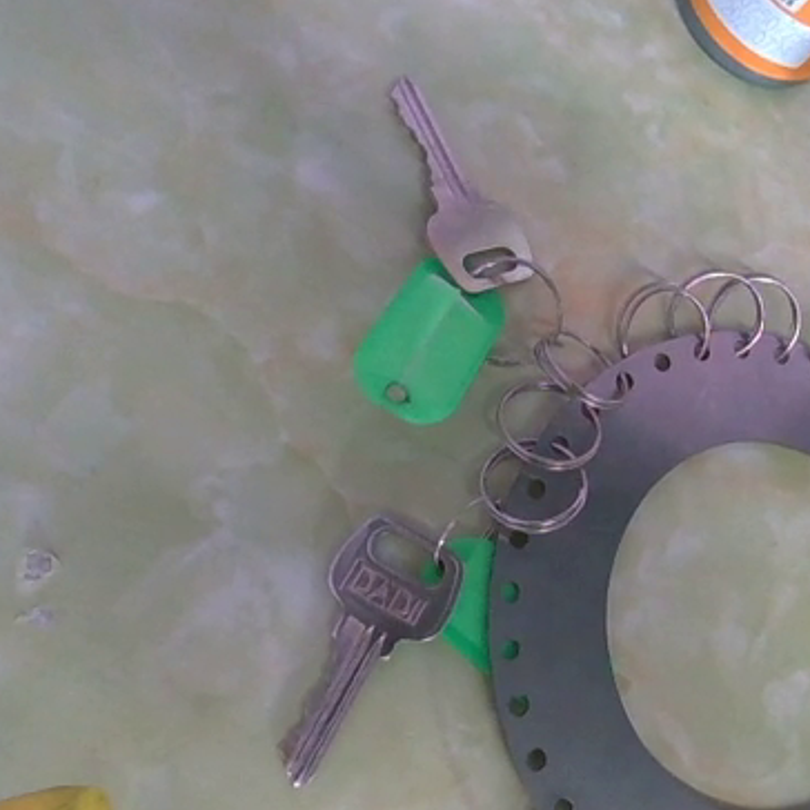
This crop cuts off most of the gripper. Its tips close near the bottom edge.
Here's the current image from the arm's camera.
The approach depth from the fingertips to the orange pill bottle seen at [779, 7] is about 0.168m.
The along-axis distance from the fingertips to the silver metal key seen at [372, 619] works out to 0.071m.
Relative to where the gripper currently aims, the orange pill bottle seen at [779, 7] lies 0.067m right and 0.076m up.
The arm's lateral step to align the jaws with the silver metal key seen at [372, 619] is 0.023m left.
